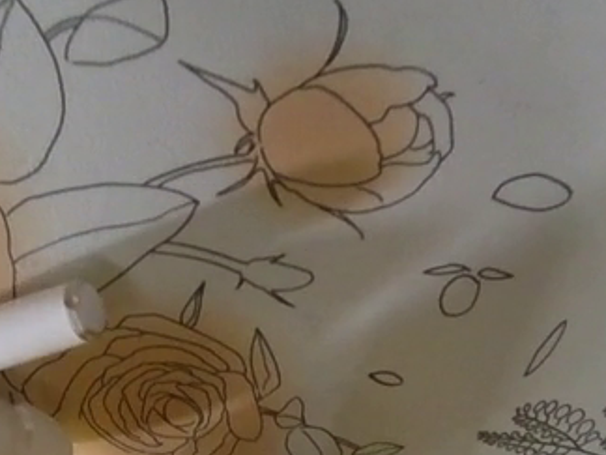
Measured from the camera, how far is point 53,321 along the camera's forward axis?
0.070 m

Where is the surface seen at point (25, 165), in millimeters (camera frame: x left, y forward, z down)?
(27, 68, -6)

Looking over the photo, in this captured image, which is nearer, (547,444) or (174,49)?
(174,49)

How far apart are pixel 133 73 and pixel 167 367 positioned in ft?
0.114

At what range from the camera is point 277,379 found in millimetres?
86

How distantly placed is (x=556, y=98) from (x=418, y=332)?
0.098 ft

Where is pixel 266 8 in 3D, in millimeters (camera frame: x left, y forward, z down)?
(3, 65, -19)

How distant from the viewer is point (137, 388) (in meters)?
0.084

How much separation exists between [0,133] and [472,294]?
5.3 cm

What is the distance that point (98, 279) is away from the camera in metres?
0.076

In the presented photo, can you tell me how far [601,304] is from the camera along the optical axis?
0.089m

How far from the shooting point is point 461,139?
0.246 ft

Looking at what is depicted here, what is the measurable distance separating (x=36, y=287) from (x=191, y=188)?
0.066 feet

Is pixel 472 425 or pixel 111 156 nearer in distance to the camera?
pixel 111 156

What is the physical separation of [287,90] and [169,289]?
0.082 feet

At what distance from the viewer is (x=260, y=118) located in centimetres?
7.0

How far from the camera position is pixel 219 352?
0.273 ft

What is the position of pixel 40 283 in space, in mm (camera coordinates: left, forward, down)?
(28, 75, 6)

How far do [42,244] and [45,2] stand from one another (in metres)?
0.024

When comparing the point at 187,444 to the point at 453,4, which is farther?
the point at 187,444

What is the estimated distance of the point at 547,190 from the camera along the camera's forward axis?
0.080m
